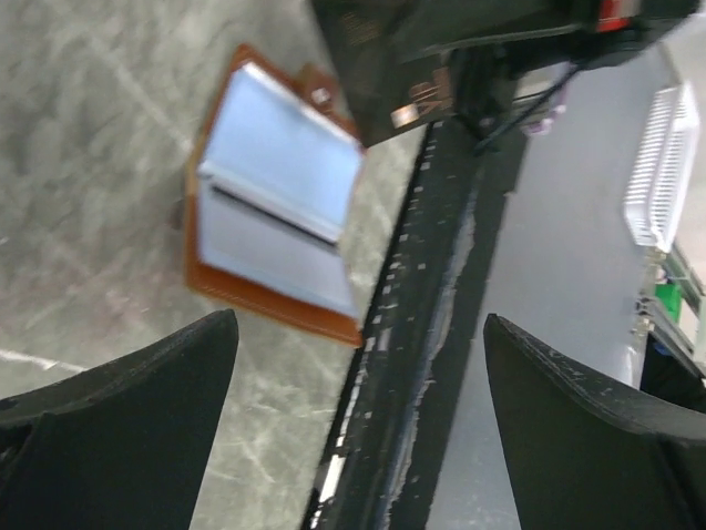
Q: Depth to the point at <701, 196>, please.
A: 146.7 centimetres.
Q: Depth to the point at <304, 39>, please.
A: 29.8 centimetres.
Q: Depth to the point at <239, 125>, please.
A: 26.1 centimetres.
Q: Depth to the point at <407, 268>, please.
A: 36.3 centimetres.
